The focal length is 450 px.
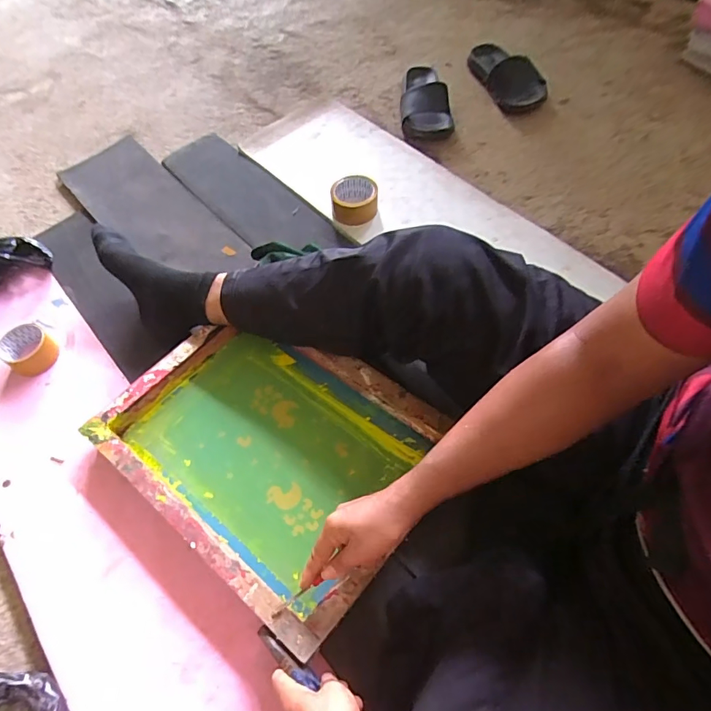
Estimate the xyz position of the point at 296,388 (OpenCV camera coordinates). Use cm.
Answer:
(-9.8, 5.7, 71.2)

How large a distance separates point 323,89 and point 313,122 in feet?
0.601

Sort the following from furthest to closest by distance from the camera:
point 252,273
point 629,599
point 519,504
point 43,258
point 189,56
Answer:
1. point 189,56
2. point 43,258
3. point 252,273
4. point 519,504
5. point 629,599

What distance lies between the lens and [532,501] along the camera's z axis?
54.2 centimetres

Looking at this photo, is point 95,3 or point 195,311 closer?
point 195,311

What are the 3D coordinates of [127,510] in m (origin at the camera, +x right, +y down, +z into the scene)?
(-0.332, 0.226, 0.611)

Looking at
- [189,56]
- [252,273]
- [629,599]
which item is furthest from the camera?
[189,56]

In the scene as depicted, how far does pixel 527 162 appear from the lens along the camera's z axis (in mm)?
1034

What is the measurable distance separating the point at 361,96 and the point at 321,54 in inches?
9.34

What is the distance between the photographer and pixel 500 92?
43.98 inches

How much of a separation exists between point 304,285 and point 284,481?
0.282 m

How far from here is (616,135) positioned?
1076mm

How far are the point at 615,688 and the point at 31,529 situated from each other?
73.6cm

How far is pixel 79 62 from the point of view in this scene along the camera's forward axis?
1227 mm

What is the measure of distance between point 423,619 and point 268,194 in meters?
0.809

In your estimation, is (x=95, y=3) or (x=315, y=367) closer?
(x=315, y=367)

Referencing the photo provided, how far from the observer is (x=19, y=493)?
618 millimetres

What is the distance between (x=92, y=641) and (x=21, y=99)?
1.322 meters

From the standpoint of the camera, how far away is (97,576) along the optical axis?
54.7 cm

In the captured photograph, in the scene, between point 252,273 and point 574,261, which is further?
point 574,261

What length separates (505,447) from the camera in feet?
1.482

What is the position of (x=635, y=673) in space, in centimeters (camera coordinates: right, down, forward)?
(27.3, 31.3, 43.5)

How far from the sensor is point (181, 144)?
1.050 m
